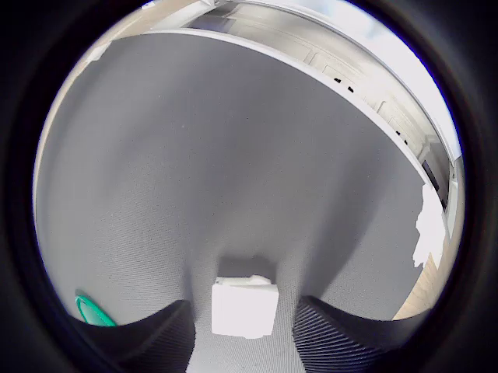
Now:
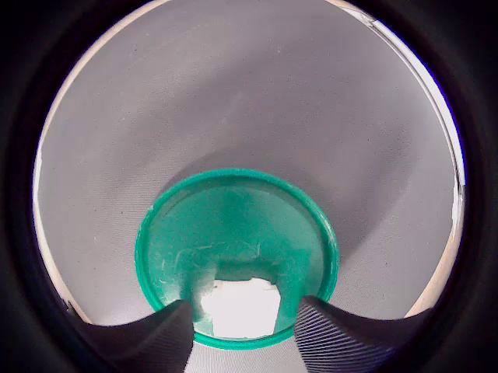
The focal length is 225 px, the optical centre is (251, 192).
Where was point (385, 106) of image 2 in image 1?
[115, 227]
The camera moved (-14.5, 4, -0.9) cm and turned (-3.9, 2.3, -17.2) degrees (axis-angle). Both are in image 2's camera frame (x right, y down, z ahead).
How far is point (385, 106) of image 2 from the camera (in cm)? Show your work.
Match in image 1: (115, 227)
Lens distortion: too large to triangulate
Estimated depth: about 8.8 cm
